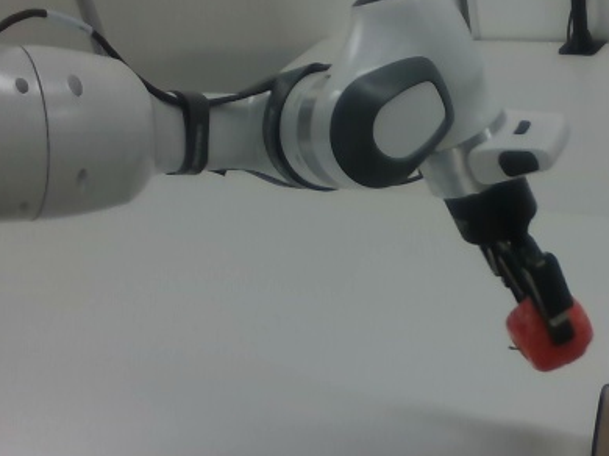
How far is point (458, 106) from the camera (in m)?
0.77
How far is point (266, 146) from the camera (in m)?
0.78
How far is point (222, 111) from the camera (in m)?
0.76
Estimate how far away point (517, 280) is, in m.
0.85
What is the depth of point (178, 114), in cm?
73.0
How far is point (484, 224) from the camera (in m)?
0.82
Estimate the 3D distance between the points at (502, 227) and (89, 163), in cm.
37.3
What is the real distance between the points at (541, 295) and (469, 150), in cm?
14.3
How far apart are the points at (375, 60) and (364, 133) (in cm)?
6.2
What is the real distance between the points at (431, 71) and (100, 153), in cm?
27.4
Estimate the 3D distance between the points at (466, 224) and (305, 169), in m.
0.16
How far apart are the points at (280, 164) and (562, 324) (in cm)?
29.4
